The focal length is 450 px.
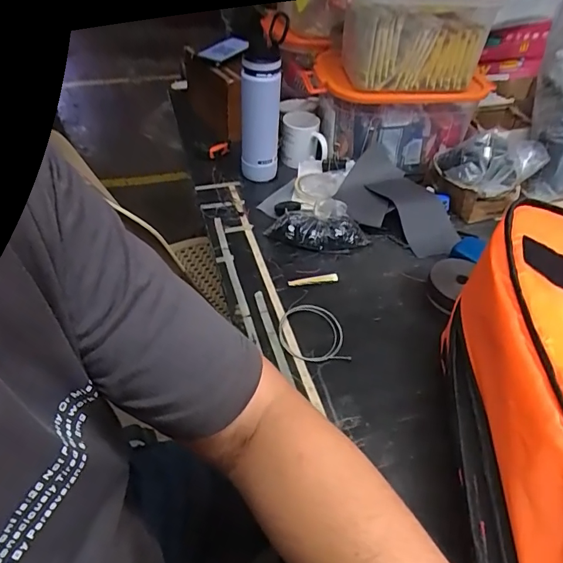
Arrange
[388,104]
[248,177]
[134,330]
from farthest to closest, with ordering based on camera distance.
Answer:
[248,177] → [388,104] → [134,330]

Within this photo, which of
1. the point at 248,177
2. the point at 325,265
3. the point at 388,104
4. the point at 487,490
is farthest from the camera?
the point at 248,177

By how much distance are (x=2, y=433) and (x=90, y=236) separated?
107 millimetres

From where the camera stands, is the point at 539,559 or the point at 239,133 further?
the point at 239,133

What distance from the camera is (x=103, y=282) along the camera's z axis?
25.8cm

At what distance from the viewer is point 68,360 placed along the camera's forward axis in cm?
25.3

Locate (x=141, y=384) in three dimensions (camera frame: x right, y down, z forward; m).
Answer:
(-0.083, 0.061, 0.269)

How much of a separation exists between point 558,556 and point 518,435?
83 millimetres

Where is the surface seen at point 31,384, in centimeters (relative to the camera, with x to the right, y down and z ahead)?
(-13.1, 5.4, 23.8)

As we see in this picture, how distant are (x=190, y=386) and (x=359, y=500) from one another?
4.76 inches

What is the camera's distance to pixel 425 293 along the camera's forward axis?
2.396 ft

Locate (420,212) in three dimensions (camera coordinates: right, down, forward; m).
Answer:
(0.263, -0.131, 0.855)

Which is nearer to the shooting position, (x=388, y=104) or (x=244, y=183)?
(x=388, y=104)

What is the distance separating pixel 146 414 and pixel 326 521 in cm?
12.6

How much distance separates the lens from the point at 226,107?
1.051 meters

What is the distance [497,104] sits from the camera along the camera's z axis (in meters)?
1.028

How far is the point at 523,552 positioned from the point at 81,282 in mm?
358

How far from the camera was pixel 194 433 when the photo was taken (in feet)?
0.979

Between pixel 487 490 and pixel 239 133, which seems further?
pixel 239 133

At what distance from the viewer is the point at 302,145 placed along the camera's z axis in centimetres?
97.1

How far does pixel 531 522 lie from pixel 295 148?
815 mm

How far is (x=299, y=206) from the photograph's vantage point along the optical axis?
2.865 feet

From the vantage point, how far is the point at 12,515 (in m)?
0.228
